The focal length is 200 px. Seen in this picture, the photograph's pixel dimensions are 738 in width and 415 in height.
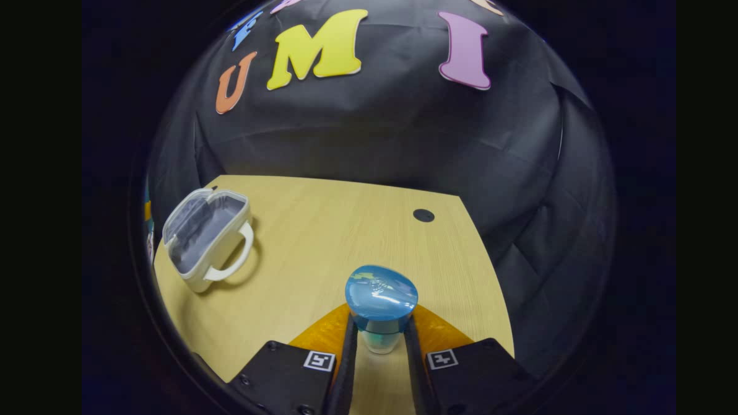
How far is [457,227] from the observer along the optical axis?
1.517 ft

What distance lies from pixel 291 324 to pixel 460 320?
25.5 cm

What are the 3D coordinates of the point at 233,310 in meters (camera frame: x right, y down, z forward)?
(-0.222, 0.178, 0.230)

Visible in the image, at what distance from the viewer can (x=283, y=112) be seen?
22.53 inches

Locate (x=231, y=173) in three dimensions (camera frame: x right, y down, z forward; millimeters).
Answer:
(-597, -187, 734)

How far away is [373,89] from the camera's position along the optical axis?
1.607 ft

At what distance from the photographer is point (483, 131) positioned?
51.0cm

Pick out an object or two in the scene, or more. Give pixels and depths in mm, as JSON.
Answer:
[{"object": "suitcase", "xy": [207, 236], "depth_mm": 355}]

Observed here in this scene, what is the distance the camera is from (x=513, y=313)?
696 millimetres

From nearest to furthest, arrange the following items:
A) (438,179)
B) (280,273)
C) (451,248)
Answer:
1. (280,273)
2. (451,248)
3. (438,179)

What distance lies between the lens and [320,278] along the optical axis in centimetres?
31.1

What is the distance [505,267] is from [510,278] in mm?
72

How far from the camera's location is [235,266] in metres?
0.27

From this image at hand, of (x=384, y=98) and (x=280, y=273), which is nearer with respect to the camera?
(x=280, y=273)

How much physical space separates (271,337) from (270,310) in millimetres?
53

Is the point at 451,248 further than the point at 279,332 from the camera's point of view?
Yes

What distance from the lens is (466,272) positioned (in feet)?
1.09

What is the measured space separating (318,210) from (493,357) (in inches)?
19.04
